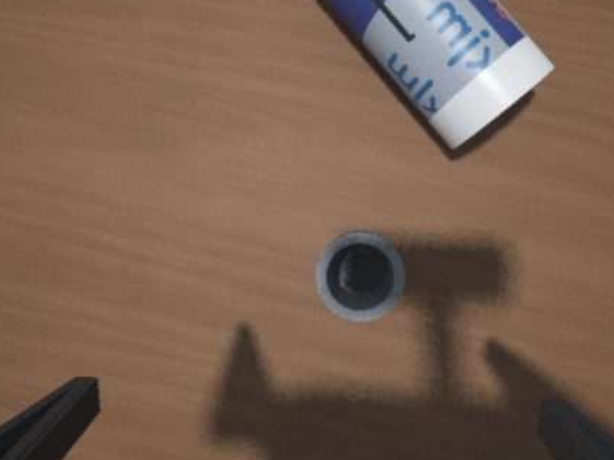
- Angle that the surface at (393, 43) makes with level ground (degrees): 55
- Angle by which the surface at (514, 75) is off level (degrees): 6
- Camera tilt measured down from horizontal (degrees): 83
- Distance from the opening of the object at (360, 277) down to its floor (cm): 3.0
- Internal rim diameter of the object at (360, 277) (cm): 2.5
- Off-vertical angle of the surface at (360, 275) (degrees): 90
